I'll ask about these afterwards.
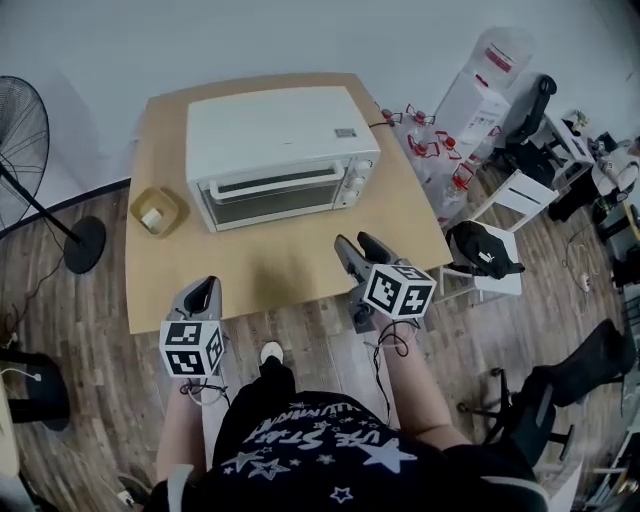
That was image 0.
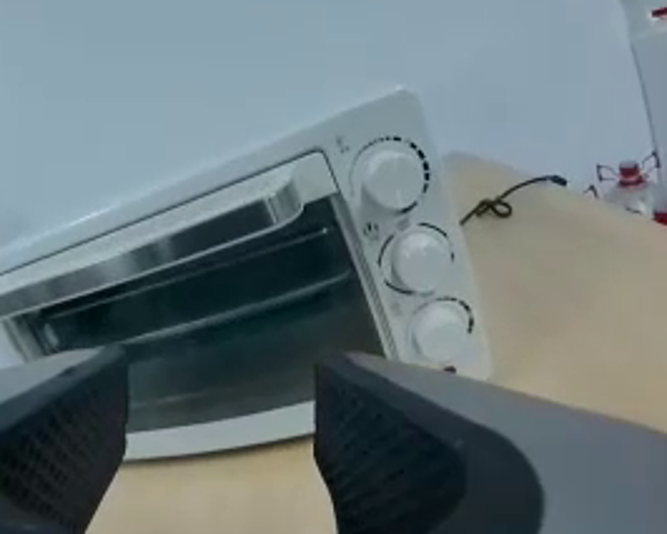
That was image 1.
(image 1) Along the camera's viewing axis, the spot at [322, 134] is 24 centimetres out.
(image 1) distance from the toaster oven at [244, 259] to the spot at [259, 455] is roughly 20 centimetres
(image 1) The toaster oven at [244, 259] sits 31 centimetres from the camera.
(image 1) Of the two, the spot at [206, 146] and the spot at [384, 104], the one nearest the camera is the spot at [384, 104].
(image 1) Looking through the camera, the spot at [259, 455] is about 37 centimetres away.
